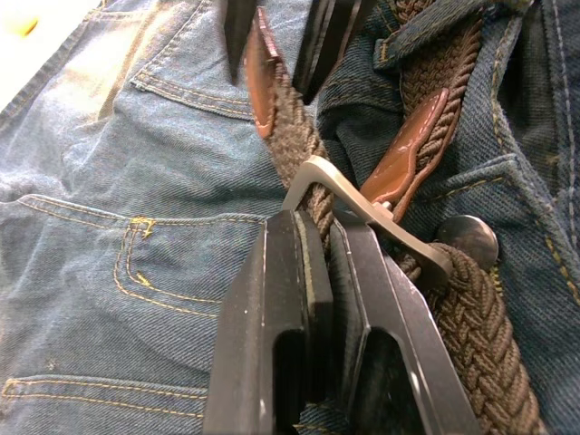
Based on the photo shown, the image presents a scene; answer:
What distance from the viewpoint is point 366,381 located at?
0.199ft

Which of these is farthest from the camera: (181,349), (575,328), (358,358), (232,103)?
(232,103)

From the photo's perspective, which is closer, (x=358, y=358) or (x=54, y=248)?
(x=358, y=358)

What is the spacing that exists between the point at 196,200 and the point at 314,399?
12.0 centimetres

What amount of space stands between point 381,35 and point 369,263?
116 mm

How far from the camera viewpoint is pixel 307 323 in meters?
0.06

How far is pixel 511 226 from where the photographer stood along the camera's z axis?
92 mm

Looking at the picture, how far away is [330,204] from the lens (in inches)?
3.34

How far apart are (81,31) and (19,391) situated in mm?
370

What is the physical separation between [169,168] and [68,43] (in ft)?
1.03

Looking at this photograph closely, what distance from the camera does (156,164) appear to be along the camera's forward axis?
19.5 centimetres

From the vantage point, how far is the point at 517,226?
9.1 centimetres

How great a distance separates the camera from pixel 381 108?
0.14m

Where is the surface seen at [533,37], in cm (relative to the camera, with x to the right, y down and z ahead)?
(7.7, -5.7, 11.2)

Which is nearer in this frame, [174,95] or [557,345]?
[557,345]

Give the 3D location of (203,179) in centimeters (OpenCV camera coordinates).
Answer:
(-4.1, -1.7, 17.0)

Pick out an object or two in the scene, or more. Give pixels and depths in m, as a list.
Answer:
- braided belt (291,136): 0.102 m
- buckle (363,212): 0.078 m

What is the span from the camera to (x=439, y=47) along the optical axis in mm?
123
